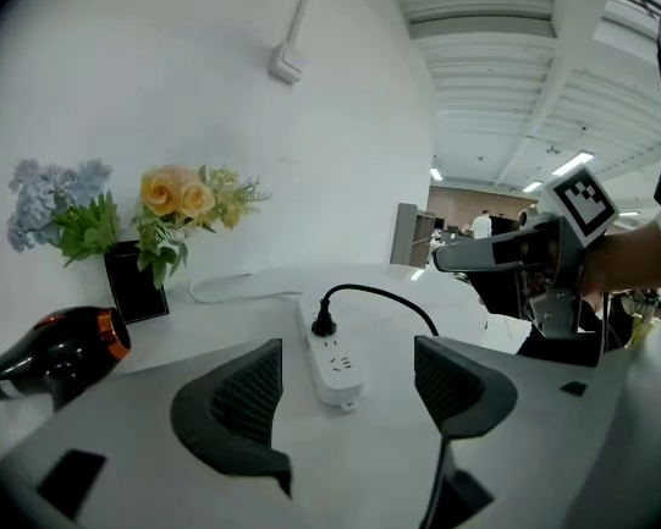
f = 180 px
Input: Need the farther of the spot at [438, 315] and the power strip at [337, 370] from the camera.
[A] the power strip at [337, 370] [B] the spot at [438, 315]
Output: [B] the spot at [438, 315]
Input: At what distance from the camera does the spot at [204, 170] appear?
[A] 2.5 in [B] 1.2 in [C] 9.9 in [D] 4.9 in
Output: [C] 9.9 in
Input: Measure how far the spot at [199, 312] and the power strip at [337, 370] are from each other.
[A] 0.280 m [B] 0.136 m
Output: [A] 0.280 m
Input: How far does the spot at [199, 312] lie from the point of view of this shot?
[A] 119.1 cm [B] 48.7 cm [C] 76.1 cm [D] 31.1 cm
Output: [D] 31.1 cm
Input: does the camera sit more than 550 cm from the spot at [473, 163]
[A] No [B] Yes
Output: [A] No
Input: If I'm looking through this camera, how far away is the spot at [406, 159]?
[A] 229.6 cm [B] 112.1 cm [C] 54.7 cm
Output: [B] 112.1 cm
